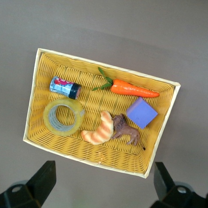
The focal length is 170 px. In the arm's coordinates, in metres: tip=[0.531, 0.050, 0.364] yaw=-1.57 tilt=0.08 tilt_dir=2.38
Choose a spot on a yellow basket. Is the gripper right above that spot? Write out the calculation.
Yellow basket: pixel (34, 93)
Where the gripper would land: (119, 104)
Offset right in the image: about -0.237 m
Offset up in the image: about 0.042 m
Image right, in the arm's axes = (cos(yaw), sin(yaw)) = (cos(-1.57), sin(-1.57)) = (0.001, -1.000)
Image up, in the arm's axes = (-sin(yaw), cos(yaw)) = (1.000, 0.001)
Move = offset right * image right + offset up * image up = -0.237 * (0.001, -1.000) + 0.042 * (1.000, 0.001) = (0.042, 0.237) m
Target = tip + move = (0.531, 0.050) + (0.042, 0.237) = (0.573, 0.287) m
Distance to move = sqrt(0.042^2 + 0.237^2) = 0.241 m
Lined up (within 0.02 m)? 0.241 >= 0.02, so no
